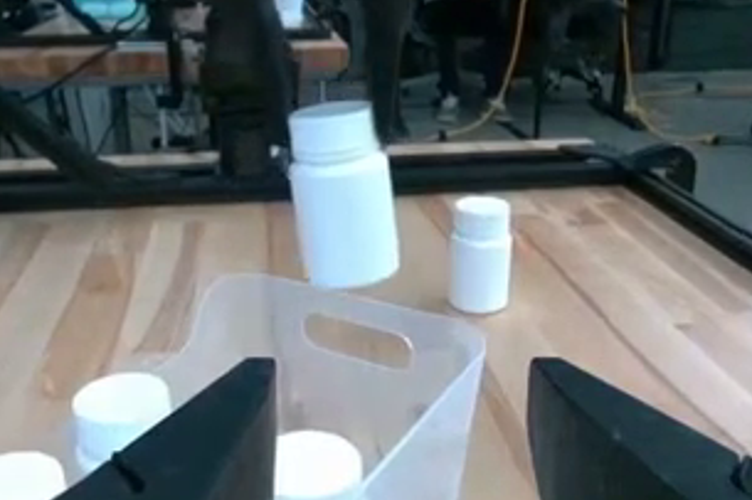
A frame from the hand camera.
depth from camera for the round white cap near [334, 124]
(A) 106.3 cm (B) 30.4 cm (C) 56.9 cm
(B) 30.4 cm

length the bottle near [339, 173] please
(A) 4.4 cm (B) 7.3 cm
(B) 7.3 cm

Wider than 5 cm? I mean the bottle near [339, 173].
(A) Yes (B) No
(B) No

